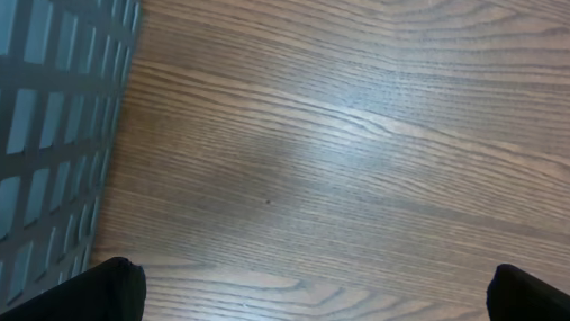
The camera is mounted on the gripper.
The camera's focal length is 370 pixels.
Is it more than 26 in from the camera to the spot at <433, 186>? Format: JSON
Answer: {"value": false}
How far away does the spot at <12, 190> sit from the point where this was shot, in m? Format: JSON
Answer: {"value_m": 0.160}
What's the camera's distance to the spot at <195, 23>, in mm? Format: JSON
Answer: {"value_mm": 309}
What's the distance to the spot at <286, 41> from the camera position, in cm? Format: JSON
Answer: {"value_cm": 31.3}
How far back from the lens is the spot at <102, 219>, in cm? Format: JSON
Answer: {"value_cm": 32.6}
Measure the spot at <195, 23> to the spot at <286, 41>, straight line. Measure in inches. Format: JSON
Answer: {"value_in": 3.0}
